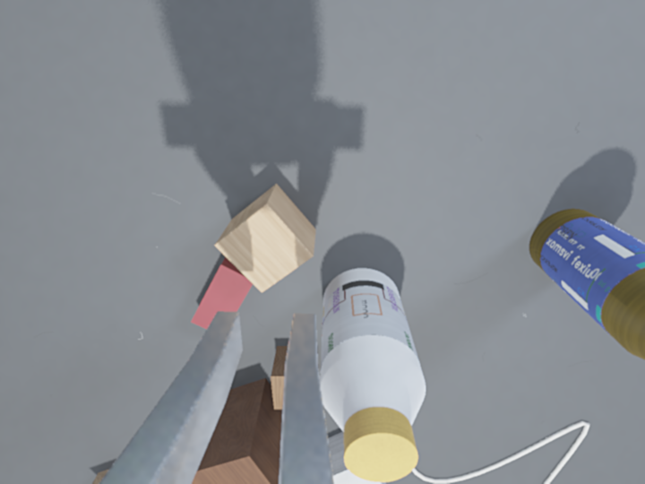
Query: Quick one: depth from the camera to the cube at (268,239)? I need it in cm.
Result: 19.8
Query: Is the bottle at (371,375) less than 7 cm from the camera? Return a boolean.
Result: false
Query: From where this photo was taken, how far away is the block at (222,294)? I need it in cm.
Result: 23.7
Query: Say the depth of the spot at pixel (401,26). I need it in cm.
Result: 18.8
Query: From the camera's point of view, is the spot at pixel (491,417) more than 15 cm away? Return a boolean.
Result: true
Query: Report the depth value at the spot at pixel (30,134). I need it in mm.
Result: 215
